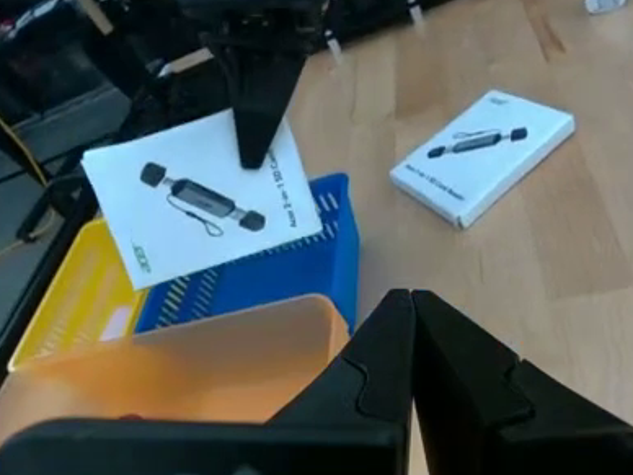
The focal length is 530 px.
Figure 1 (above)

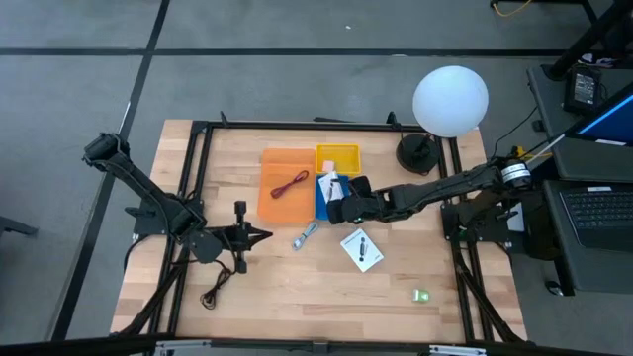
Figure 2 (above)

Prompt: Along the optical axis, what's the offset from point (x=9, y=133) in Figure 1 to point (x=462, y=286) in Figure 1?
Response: -244.3 centimeters

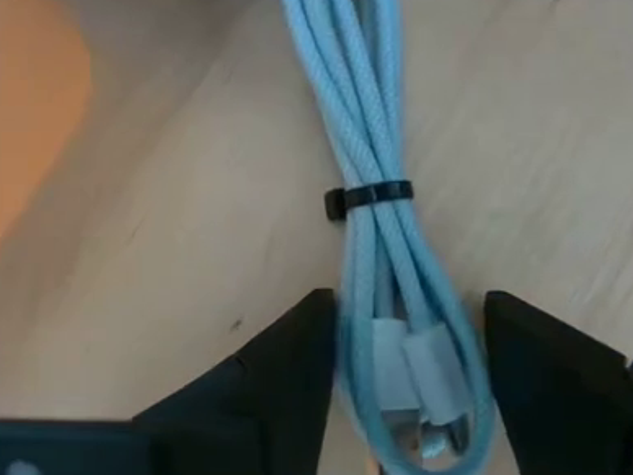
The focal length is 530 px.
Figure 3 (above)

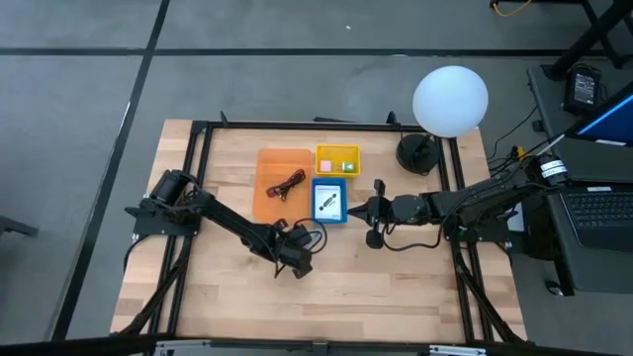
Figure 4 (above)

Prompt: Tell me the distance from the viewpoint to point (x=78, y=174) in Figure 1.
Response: 67.6 centimeters

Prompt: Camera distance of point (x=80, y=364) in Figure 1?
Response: 37.7 centimeters

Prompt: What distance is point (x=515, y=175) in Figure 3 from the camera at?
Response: 10.7 centimeters

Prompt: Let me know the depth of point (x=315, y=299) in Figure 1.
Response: 30.2 centimeters

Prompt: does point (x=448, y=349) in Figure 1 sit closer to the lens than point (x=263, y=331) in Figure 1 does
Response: yes

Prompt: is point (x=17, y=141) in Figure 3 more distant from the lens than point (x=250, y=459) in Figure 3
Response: yes

